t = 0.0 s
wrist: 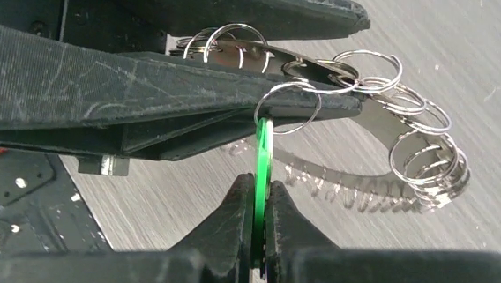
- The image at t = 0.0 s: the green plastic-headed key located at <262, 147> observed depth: 11 centimeters
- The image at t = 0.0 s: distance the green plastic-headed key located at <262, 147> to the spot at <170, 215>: 37 centimeters
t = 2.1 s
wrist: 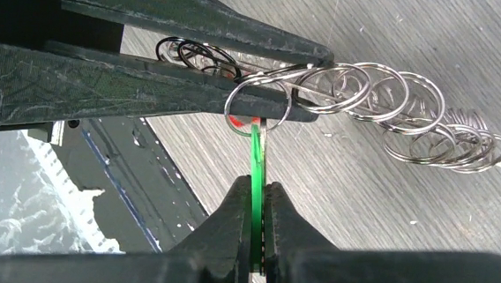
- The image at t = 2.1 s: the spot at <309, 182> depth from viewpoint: 26 centimeters
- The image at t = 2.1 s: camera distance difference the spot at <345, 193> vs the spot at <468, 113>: 4 centimeters
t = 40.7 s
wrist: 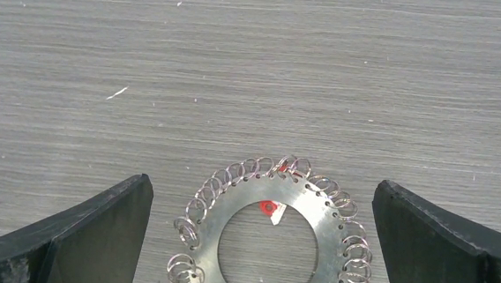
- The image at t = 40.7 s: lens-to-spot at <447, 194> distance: 33 centimeters
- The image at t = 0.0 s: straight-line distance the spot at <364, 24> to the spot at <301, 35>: 2 centimeters
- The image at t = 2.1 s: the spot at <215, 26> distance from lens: 10 centimeters
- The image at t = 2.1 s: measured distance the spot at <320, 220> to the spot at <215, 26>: 20 centimeters
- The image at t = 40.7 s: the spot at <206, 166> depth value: 36 centimeters
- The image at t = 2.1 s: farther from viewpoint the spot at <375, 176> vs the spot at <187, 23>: the spot at <375, 176>
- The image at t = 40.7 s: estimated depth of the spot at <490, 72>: 36 centimeters
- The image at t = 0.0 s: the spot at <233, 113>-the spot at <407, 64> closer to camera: the spot at <233, 113>
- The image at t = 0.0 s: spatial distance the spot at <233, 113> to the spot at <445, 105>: 49 centimeters
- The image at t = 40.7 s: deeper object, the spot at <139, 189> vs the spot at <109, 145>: the spot at <109, 145>
